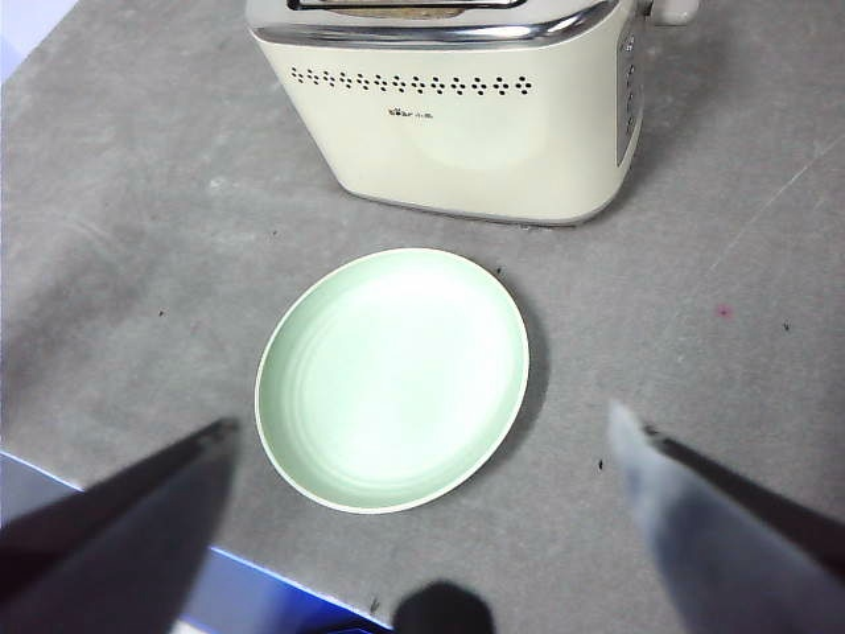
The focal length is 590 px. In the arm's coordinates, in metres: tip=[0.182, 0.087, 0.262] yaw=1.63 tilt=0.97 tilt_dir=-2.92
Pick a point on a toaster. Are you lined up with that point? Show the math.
Toaster: at (485, 108)
Spot straight below the gripper: (530, 600)
Offset right in the image ≈ 0.005 m, ignoring height (the point only appears left of the landing spot because of the viewpoint)
Offset up in the image ≈ 0.253 m
Image right, in the arm's axes = (cos(yaw), sin(yaw)) = (cos(1.63), sin(1.63)) = (-0.059, 0.998)
Image up, in the arm's axes = (-sin(yaw), cos(yaw)) = (-0.998, -0.059)
Move = offset right × image right + offset up × image up = 0.005 × (-0.059, 0.998) + 0.253 × (-0.998, -0.059) = (-0.253, -0.010) m
Goal = tip + move = (0.182, 0.087) + (-0.253, -0.010) = (-0.071, 0.077) m
Length of the move = √((-0.253)² + (-0.010)²) = 0.253 m
Lined up (within 0.02 m)? 0.253 ≥ 0.02, so no
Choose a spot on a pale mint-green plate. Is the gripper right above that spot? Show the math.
Pale mint-green plate: at (391, 382)
Spot straight below the gripper: (530, 600)
Offset right in the image ≈ -0.089 m
Offset up in the image ≈ 0.144 m
Image right, in the arm's axes = (cos(yaw), sin(yaw)) = (cos(1.63), sin(1.63)) = (-0.059, 0.998)
Image up, in the arm's axes = (-sin(yaw), cos(yaw)) = (-0.998, -0.059)
Move = offset right × image right + offset up × image up = -0.089 × (-0.059, 0.998) + 0.144 × (-0.998, -0.059) = (-0.138, -0.097) m
Goal = tip + move = (0.182, 0.087) + (-0.138, -0.097) = (0.044, -0.010) m
Length of the move = √((-0.138)² + (-0.097)²) = 0.169 m
Lined up (within 0.02 m)? 0.169 ≥ 0.02, so no
